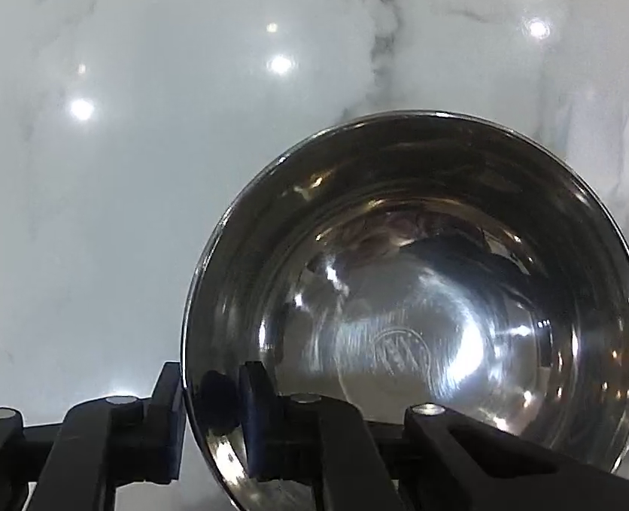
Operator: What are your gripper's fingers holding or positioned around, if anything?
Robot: My fingers are on either side of the rim of a shiny bowl.
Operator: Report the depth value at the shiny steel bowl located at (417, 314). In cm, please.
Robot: 16.9 centimetres
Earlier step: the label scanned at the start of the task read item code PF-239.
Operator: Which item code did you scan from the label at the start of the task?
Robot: The item code I scanned was PF-239.
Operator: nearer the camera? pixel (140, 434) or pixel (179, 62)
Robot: Pixel (140, 434)
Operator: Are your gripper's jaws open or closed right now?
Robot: My jaws are at least partly open, with a gap between the fingers.
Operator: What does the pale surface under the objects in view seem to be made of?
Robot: White marble or a marble-look material.
